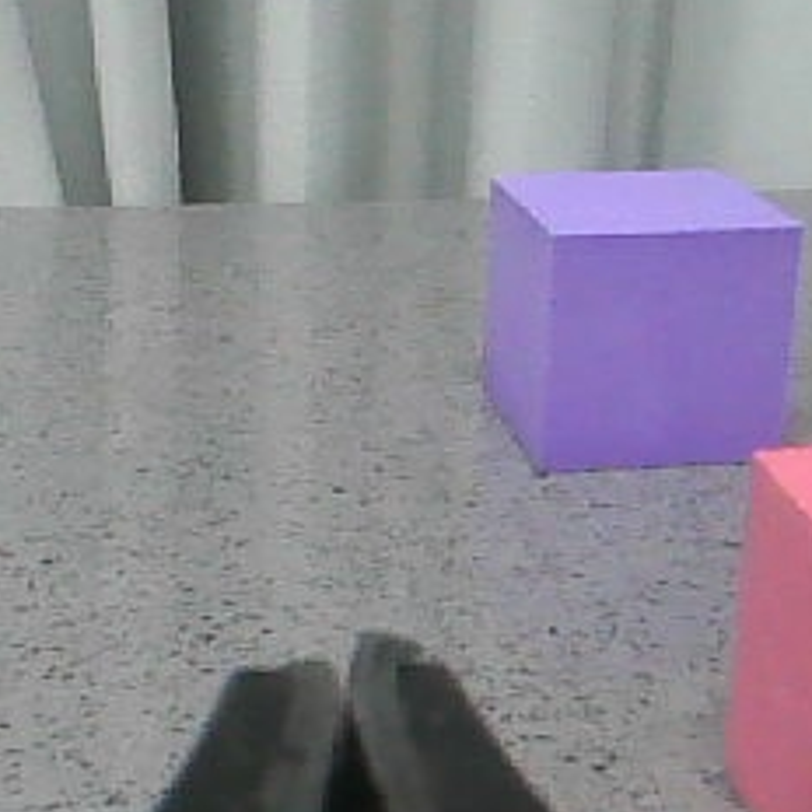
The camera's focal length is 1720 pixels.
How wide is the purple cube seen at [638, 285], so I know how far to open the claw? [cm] Somewhere near 7.7 cm.
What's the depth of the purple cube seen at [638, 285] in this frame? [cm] 40.4 cm, roughly.
